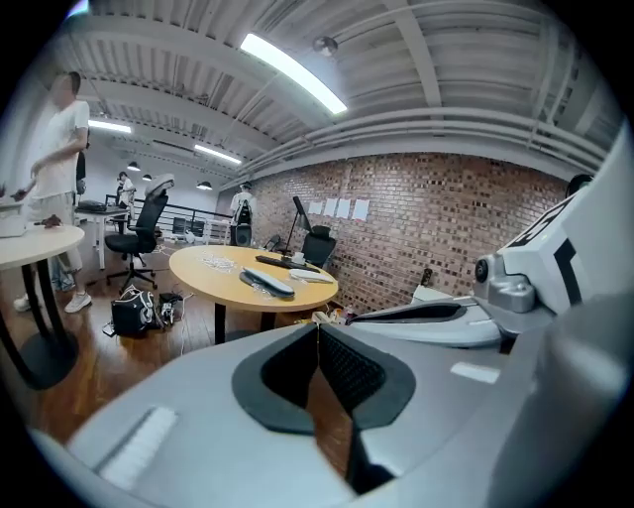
The point at (391, 150) appears at a camera distance of 1.72m.
The camera sees the point at (352, 270) at a depth of 2.05m.
Of the two, the point at (284, 185) and the point at (444, 209), the farther is the point at (284, 185).
The camera's distance to the point at (307, 176) is greater than its distance to the point at (316, 298) by 2.19m.
In this image, the depth of the point at (387, 184) is roughly 1.77m.
